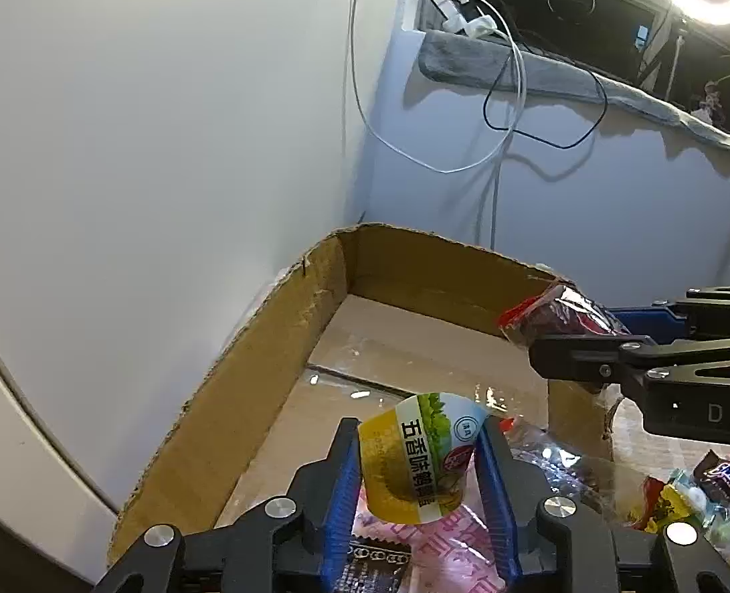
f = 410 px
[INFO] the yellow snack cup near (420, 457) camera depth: 10.1 centimetres.
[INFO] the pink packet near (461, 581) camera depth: 11.3 centimetres.
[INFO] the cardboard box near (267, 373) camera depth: 20.8 centimetres.
